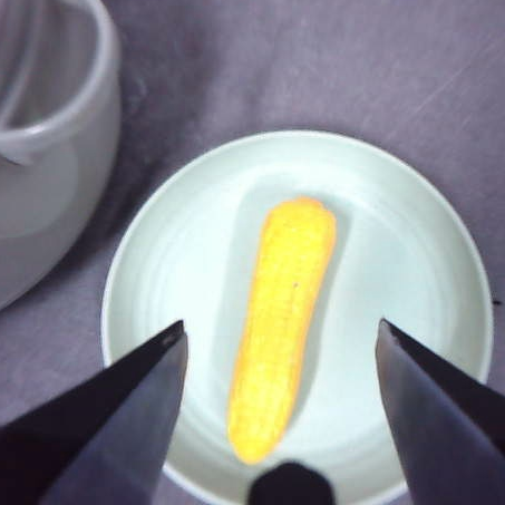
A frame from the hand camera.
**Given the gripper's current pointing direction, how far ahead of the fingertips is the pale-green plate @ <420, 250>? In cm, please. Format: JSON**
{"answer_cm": 14.2}

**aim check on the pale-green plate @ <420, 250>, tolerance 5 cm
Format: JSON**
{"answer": false}

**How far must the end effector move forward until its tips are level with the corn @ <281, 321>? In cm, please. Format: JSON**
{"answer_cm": 9.6}

